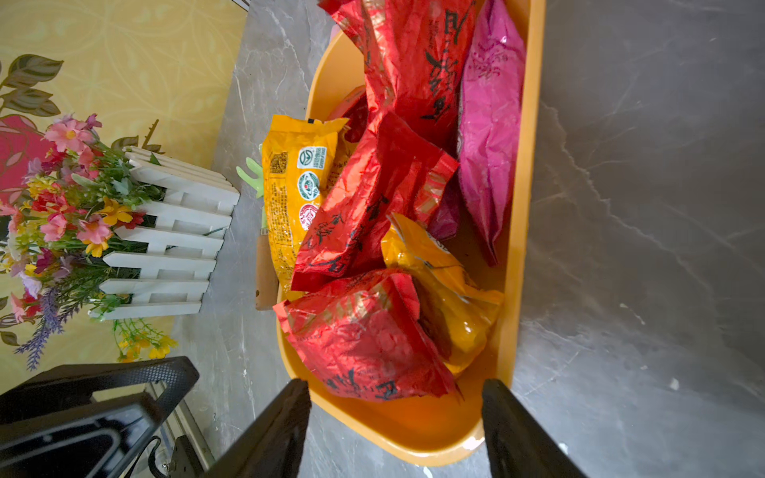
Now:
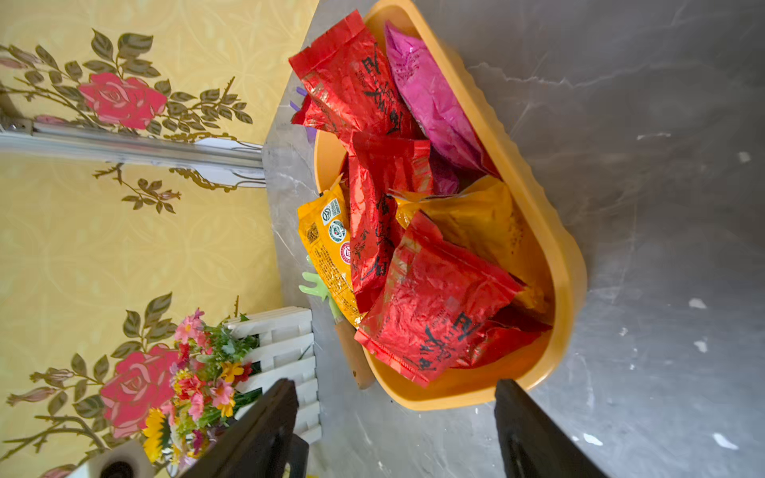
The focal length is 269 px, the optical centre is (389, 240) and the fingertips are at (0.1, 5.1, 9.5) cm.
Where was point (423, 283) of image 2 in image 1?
[372, 336]
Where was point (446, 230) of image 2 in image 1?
[424, 301]
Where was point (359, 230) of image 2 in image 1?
[334, 210]
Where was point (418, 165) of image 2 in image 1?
[433, 181]
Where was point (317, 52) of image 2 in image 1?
out of view
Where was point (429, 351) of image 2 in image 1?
[342, 383]
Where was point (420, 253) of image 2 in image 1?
[386, 312]
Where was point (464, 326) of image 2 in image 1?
[387, 391]
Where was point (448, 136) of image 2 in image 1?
[479, 180]
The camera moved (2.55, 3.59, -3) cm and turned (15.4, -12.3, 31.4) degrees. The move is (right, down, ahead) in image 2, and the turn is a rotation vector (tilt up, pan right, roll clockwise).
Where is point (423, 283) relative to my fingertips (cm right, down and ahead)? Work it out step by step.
In image 1: (372, 336)
Lens distortion: small
Without the rotation = (372, 336) rotated by (-15.4, 12.3, -31.4) degrees = (514, 406)
Disparity in y = 406 - 283 = 123 px
Pixels from centre = 406 - 240 = 166 px
Depth = (focal length · move down - pixels from centre · move ahead) / disparity = (269 · 3.59 - 166 · (-3)) / 123 = (965.71 - (-498)) / 123 = 1463.71 / 123 = 11.9 cm
Right of the camera = (x - centre x) · depth / focal length = (423 - 389) · 11.9 / 269 = 1.5 cm
Down from the camera = (y - centre y) · depth / focal length = (283 - 240) · 11.9 / 269 = 1.9 cm
Offset = (right, down, depth) - fingertips = (1.5, 1.9, 11.9) - (0.1, 5.1, 9.5) = (1.4, -3.2, 2.4) cm
If I closed now, would that point be between the fingertips? no
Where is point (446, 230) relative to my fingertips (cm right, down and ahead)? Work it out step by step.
In image 1: (424, 301)
Lens distortion: small
Without the rotation = (424, 301) rotated by (-15.4, 12.3, -31.4) degrees = (543, 337)
Disparity in y = 337 - 230 = 107 px
Pixels from centre = 337 - 240 = 97 px
Depth = (focal length · move down - pixels from centre · move ahead) / disparity = (269 · 3.59 - 97 · (-3)) / 107 = (965.71 - (-291)) / 107 = 1256.71 / 107 = 11.7 cm
Right of the camera = (x - centre x) · depth / focal length = (446 - 389) · 11.7 / 269 = 2.5 cm
Down from the camera = (y - centre y) · depth / focal length = (230 - 240) · 11.7 / 269 = -0.4 cm
Offset = (right, down, depth) - fingertips = (2.5, -0.4, 11.7) - (0.1, 5.1, 9.5) = (2.4, -5.5, 2.2) cm
If I closed now, would that point be between the fingertips? no
